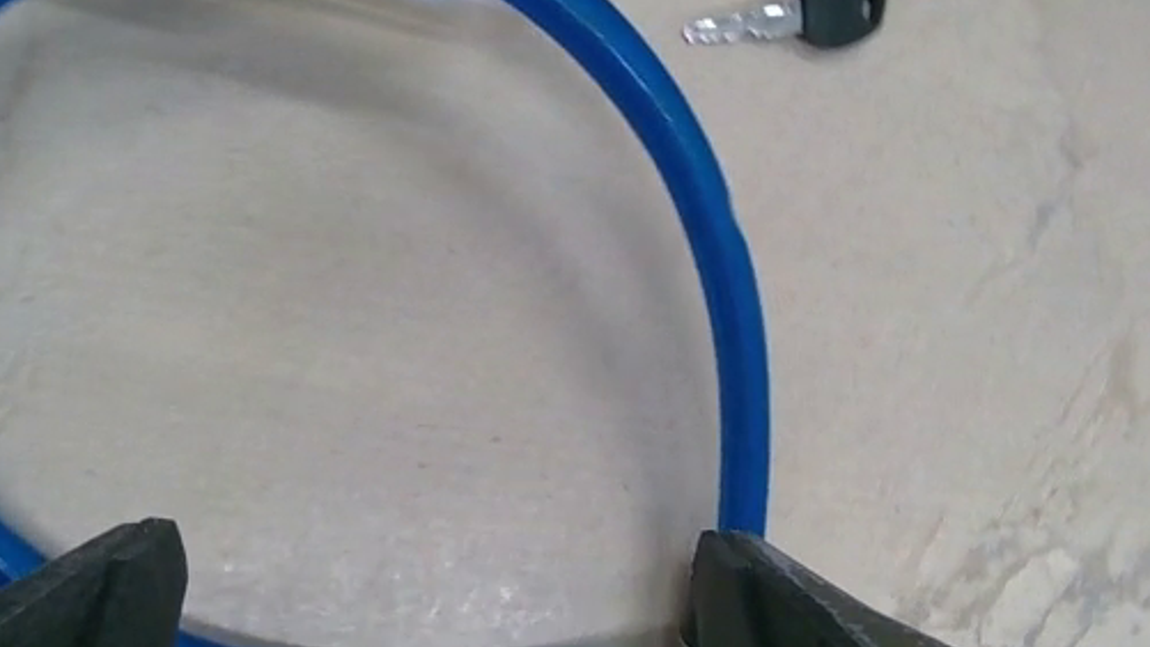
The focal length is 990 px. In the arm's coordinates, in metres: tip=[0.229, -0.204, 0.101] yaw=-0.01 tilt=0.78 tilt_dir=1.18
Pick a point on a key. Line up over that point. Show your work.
Key: at (838, 3)
Spot straight below the gripper: (319, 443)
Offset right in the picture ≈ 0.130 m
Offset up in the picture ≈ 0.107 m
Picture right, in the arm's axes = (cos(yaw), sin(yaw)) = (cos(-0.01), sin(-0.01)) = (1.000, -0.010)
Picture up, in the arm's axes = (-sin(yaw), cos(yaw)) = (0.010, 1.000)
Move = offset right × picture right + offset up × picture up = 0.130 × (1.000, -0.010) + 0.107 × (0.010, 1.000) = (0.131, 0.106) m
New position = tip + move = (0.229, -0.204) + (0.131, 0.106) = (0.360, -0.098) m
Distance to move = √(0.131² + 0.106²) = 0.169 m
Lined up already (within 0.02 m)? 0.169 ≥ 0.02, so no
